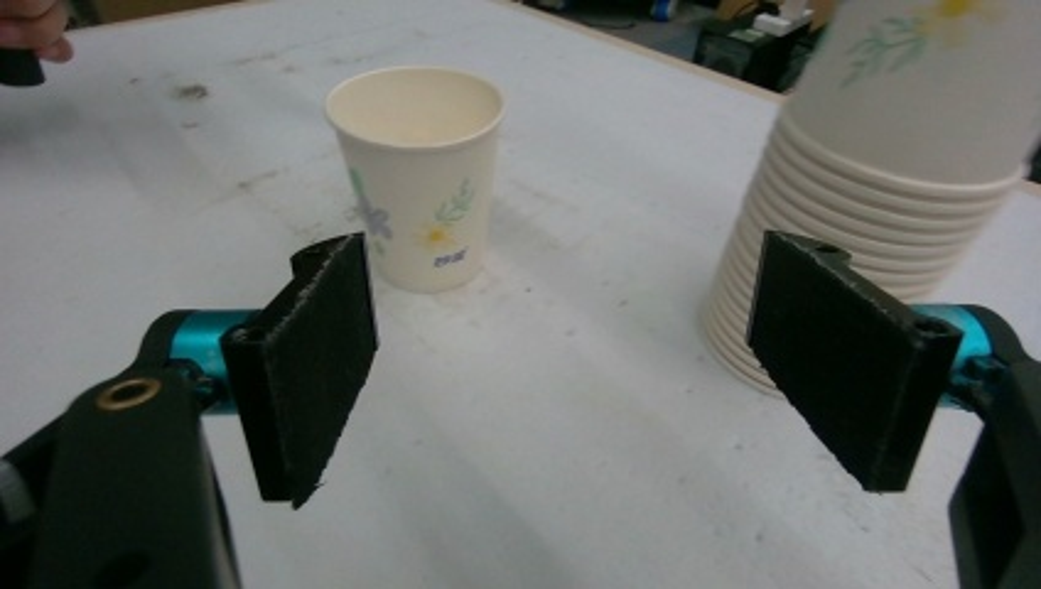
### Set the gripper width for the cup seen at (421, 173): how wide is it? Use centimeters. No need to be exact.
6

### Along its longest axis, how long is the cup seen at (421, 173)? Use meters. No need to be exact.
0.10

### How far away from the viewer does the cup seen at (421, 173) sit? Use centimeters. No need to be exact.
20

